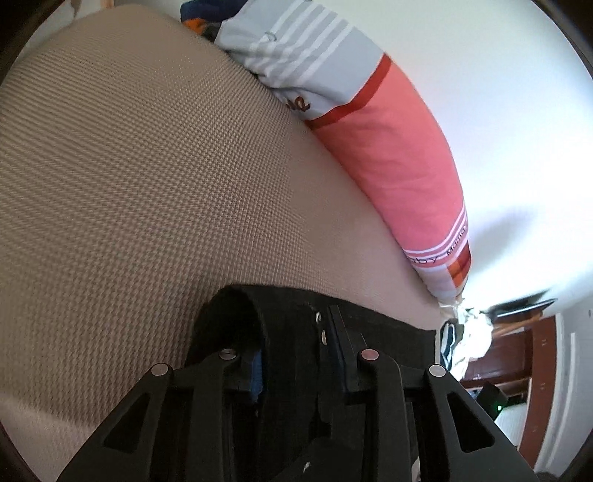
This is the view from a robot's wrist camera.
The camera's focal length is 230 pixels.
Is it more than 20 cm from the camera to the tan mattress at (129, 185)?
No.

How long would a straight line from the point at (148, 358) to the point at (181, 251) be? [cm] Number only.
5.5

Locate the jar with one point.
Jar not found.

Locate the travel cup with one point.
Not visible.

